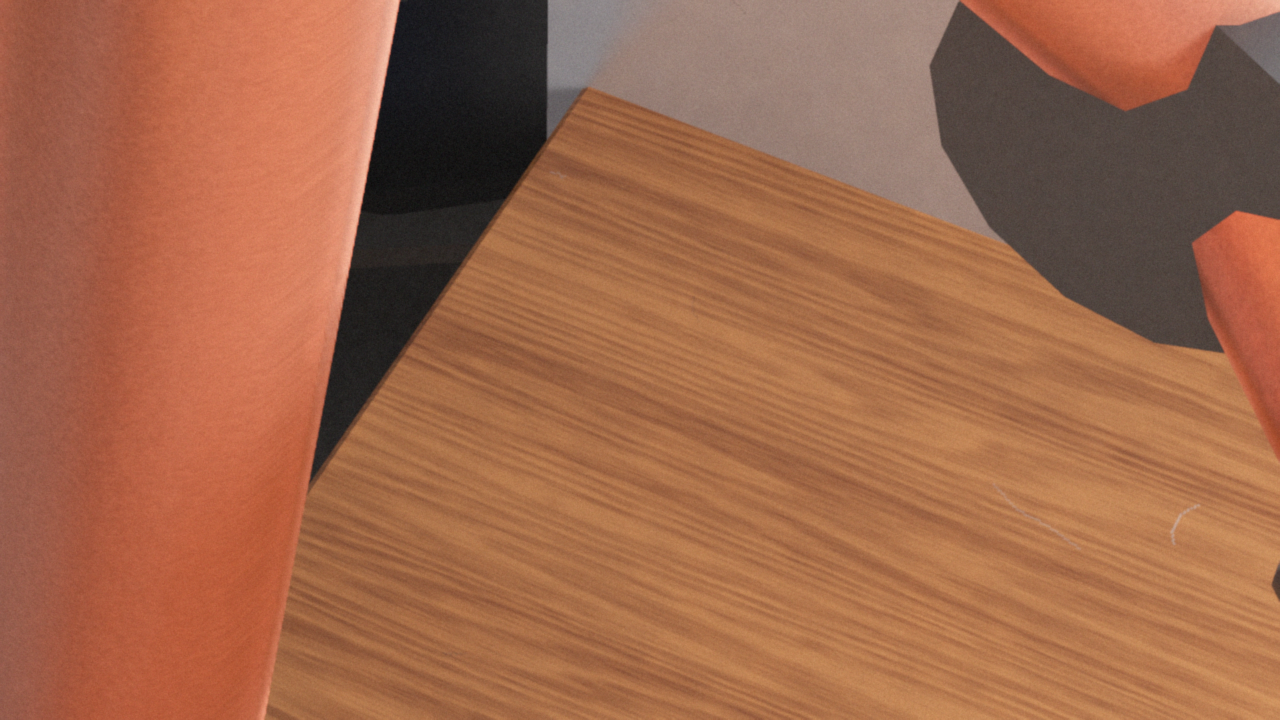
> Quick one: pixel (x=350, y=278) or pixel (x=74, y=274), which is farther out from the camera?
pixel (x=350, y=278)
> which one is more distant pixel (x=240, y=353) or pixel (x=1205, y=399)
pixel (x=1205, y=399)
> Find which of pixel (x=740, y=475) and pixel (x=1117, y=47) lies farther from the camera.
pixel (x=740, y=475)
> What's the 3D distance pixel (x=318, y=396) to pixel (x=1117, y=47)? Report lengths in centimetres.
12.6
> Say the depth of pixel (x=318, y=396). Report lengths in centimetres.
52.9
